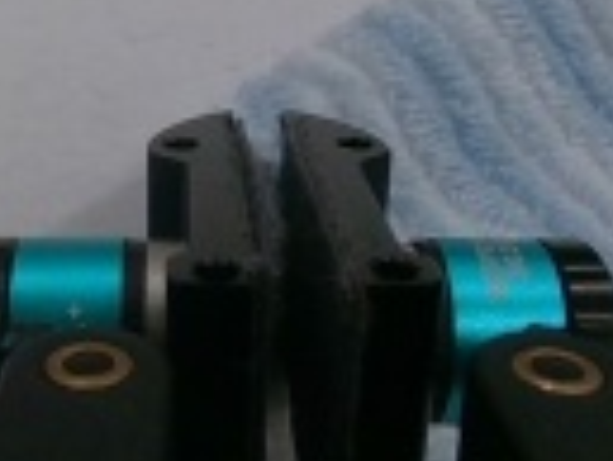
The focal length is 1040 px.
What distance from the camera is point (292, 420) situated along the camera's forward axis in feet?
0.304

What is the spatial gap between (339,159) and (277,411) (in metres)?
0.023

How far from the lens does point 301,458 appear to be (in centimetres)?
9.1

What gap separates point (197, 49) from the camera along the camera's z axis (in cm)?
13.5

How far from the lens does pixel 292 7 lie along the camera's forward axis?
14.3 centimetres

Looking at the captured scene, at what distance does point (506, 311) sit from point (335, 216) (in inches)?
0.60

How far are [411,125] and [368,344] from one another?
4.4 cm

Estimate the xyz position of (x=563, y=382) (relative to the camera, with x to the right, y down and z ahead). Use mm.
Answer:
(17, 10, 75)

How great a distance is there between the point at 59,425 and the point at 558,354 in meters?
0.035

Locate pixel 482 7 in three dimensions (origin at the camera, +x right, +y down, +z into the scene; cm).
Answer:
(2.0, -2.6, 12.2)

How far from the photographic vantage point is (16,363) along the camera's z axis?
0.227 ft

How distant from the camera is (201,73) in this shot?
134mm

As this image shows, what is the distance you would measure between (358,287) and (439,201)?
3.9cm

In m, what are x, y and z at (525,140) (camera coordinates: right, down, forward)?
(0.024, -0.011, 0.122)

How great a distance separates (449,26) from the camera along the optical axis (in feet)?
0.393

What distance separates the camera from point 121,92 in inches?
5.08

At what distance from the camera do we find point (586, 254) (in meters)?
0.088
